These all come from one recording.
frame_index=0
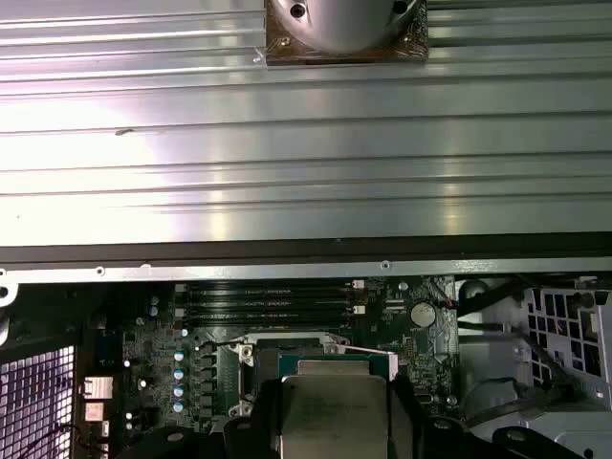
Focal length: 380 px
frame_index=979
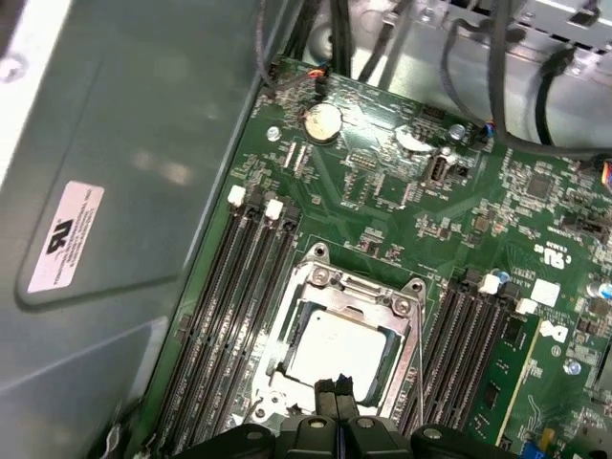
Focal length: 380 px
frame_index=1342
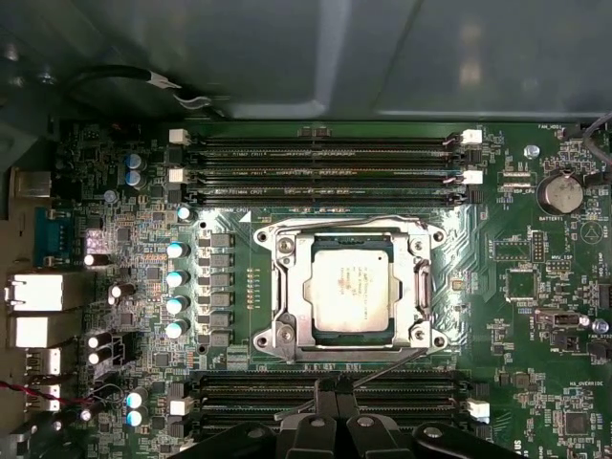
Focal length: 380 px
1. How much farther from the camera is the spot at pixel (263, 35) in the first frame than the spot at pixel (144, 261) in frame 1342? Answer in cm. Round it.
18 cm
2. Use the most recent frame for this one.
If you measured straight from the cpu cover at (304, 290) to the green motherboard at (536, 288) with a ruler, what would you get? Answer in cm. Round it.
roughly 13 cm
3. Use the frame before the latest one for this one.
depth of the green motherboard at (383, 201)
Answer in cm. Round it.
roughly 21 cm
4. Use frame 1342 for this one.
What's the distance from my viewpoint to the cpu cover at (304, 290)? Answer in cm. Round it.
roughly 20 cm
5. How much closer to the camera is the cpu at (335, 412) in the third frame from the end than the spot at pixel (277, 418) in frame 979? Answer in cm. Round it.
5 cm
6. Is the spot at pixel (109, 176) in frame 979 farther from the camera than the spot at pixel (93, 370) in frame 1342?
no
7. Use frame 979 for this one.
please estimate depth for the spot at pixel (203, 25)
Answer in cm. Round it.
roughly 13 cm
